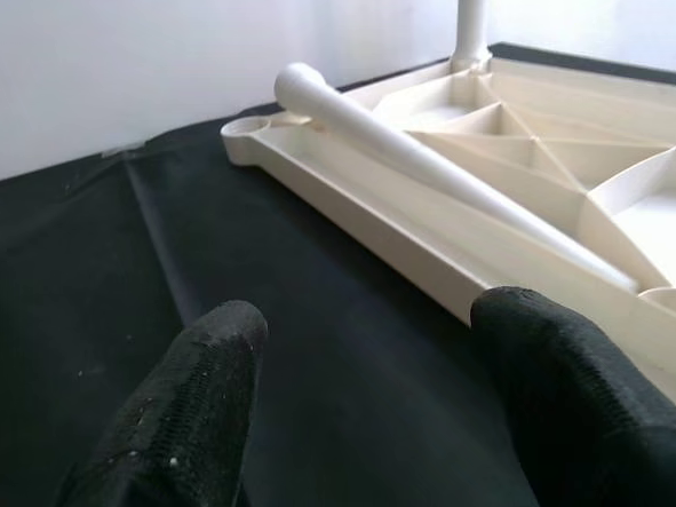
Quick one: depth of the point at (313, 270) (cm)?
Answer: Depth: 31.4 centimetres.
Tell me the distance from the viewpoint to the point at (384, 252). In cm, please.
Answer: 28.8 centimetres.
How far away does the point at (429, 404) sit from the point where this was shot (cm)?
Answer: 22.2 centimetres, roughly.
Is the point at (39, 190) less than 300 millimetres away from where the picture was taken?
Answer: no
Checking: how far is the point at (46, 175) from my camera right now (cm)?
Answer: The camera is 49.4 centimetres from the point at (46, 175).
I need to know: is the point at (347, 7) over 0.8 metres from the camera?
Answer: no
